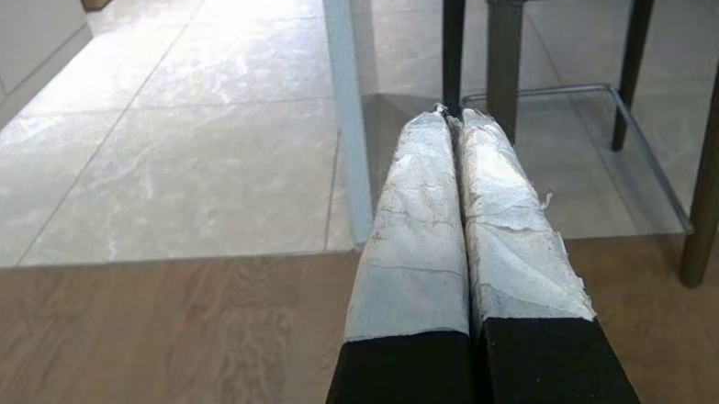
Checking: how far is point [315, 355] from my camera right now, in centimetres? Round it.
99 cm.
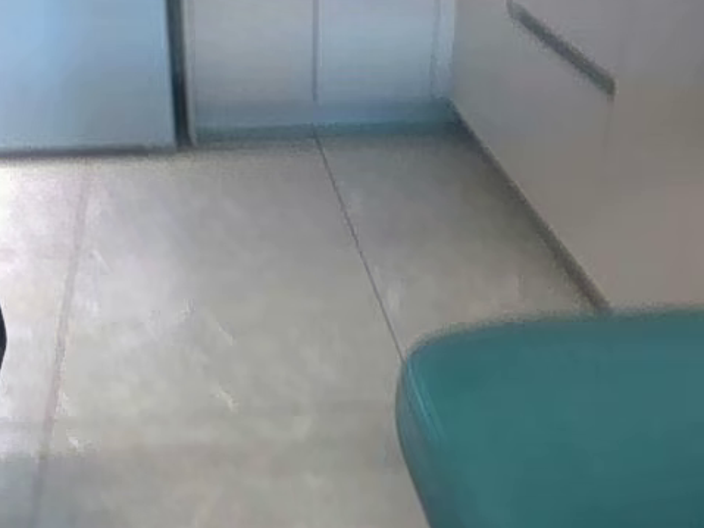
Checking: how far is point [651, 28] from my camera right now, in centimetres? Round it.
151 cm.
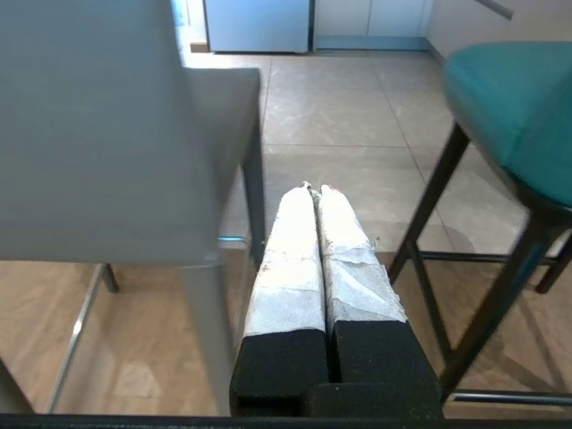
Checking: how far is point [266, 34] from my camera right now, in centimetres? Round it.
238 cm.
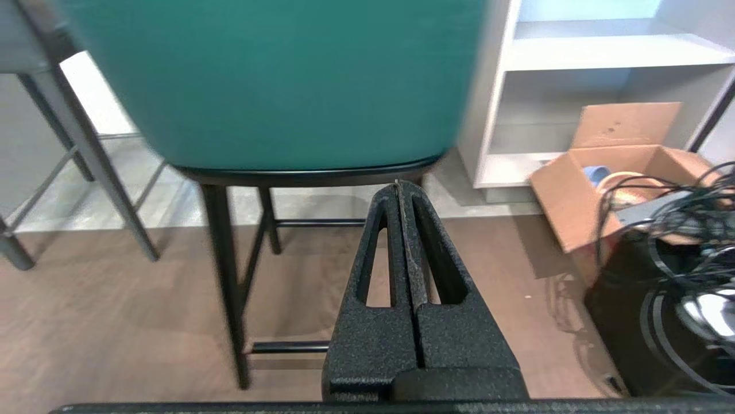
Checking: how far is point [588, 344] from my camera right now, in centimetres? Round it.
82 cm.
